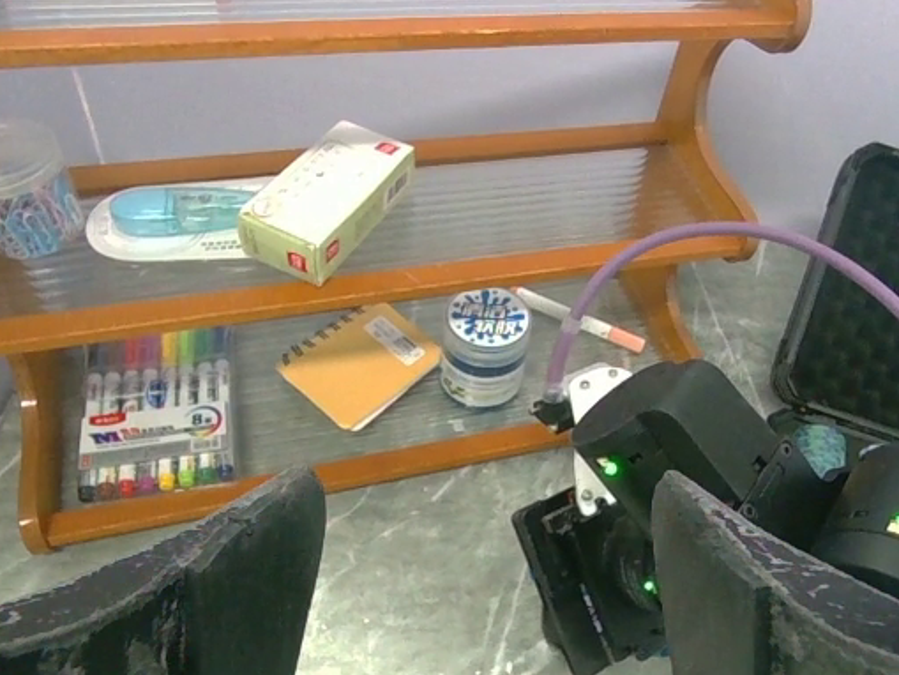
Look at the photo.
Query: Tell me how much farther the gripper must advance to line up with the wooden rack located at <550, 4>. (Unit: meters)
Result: About 0.353 meters, forward only.
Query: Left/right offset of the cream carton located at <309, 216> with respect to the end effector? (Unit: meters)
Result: Maybe 0.116 meters to the left.
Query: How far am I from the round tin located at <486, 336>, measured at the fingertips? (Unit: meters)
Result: Close to 0.390 meters.
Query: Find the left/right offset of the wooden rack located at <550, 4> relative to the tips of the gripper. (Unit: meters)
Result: It comes to 0.020 meters to the right.
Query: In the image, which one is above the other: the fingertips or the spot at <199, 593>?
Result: The fingertips appear above the spot at <199, 593> in the image.
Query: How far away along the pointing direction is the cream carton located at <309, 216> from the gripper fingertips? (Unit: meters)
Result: The cream carton located at <309, 216> is 0.269 meters ahead.
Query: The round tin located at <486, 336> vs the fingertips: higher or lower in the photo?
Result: In the photo, the round tin located at <486, 336> appears higher than the fingertips.
